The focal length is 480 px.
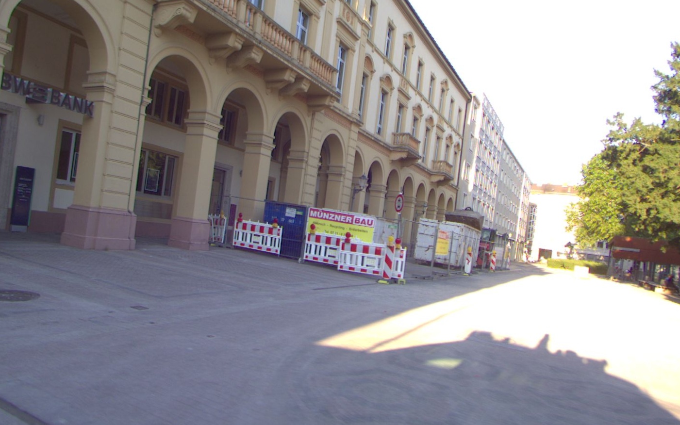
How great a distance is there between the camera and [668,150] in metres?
23.8

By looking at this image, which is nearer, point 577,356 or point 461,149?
point 577,356

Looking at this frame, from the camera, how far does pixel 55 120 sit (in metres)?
15.3

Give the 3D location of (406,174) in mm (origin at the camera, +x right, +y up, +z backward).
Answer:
(4876, 2692, -35609)

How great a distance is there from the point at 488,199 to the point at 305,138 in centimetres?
4405

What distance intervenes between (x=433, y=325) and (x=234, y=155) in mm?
17552

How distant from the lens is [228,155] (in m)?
23.0

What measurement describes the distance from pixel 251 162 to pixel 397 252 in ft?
23.4

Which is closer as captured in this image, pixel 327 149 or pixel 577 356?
pixel 577 356

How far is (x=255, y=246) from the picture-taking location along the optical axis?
17761 millimetres

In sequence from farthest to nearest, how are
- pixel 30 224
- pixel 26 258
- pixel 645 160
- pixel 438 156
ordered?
pixel 438 156 > pixel 645 160 > pixel 30 224 > pixel 26 258

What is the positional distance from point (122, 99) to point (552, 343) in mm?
11627

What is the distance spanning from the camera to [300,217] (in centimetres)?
1724

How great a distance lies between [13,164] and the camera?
14141mm

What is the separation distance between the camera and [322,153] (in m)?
26.0

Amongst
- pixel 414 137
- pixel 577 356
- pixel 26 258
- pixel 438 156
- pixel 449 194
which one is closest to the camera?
pixel 577 356

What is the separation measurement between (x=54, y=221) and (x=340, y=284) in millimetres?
10224

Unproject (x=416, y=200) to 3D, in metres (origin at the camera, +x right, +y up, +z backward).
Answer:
(5.92, 0.87, -37.96)

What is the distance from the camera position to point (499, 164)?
65565 millimetres

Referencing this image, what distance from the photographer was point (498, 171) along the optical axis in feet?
215

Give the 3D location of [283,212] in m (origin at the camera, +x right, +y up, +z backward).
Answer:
(-2.09, 0.00, -17.50)

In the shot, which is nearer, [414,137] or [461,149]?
[414,137]

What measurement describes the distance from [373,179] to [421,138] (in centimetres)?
791
